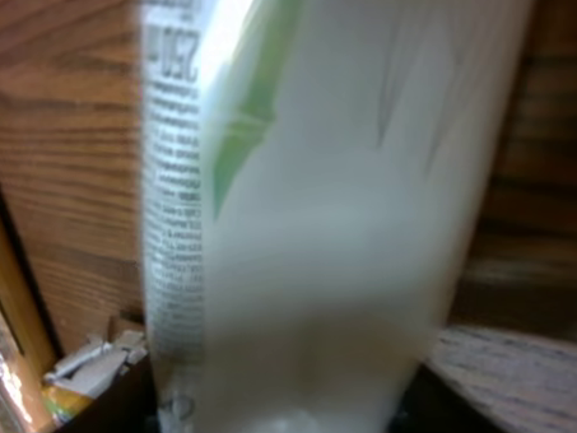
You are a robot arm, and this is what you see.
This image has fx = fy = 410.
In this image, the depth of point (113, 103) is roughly 13 cm.
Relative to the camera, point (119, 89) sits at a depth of 12 cm.
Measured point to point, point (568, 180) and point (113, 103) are 12 cm apart.
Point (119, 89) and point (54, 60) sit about 3 cm from each other.
